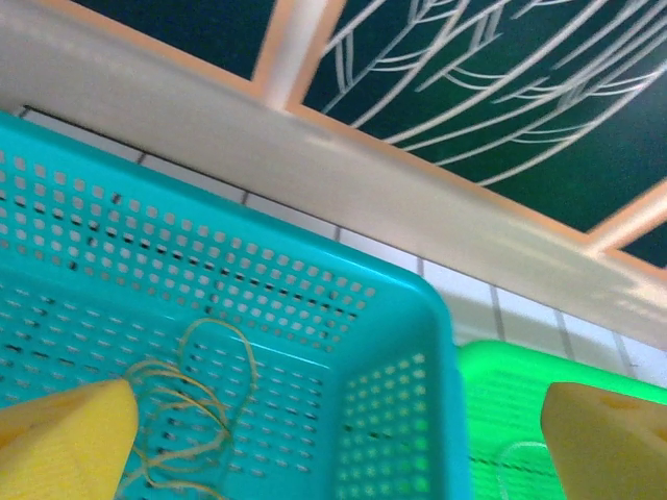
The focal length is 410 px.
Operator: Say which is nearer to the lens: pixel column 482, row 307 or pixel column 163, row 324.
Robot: Pixel column 163, row 324.
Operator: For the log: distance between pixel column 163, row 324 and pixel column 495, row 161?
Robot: Roughly 29.9 centimetres.
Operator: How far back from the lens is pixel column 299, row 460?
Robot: Roughly 28.2 centimetres.
